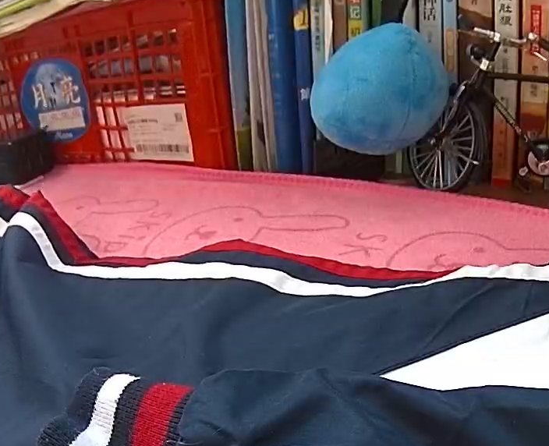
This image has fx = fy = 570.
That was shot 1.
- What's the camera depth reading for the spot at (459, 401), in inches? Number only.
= 5
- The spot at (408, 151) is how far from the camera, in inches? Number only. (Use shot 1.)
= 14
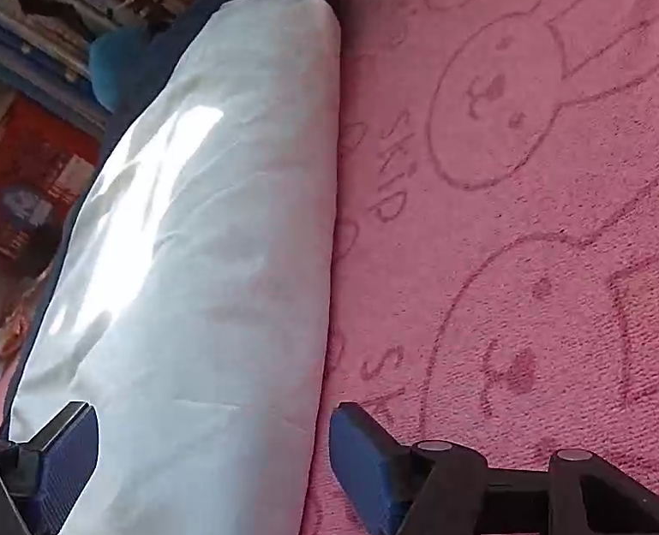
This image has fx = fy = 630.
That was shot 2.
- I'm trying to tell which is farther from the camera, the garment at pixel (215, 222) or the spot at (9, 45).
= spot at (9, 45)
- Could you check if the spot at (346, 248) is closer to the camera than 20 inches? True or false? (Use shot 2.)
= true
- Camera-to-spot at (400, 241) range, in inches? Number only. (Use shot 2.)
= 8
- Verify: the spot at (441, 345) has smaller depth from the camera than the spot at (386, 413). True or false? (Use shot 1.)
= false
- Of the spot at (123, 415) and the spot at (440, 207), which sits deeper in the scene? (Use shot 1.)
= spot at (440, 207)
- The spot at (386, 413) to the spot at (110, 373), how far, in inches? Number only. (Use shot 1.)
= 3
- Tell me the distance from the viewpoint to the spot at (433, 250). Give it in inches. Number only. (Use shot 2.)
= 8
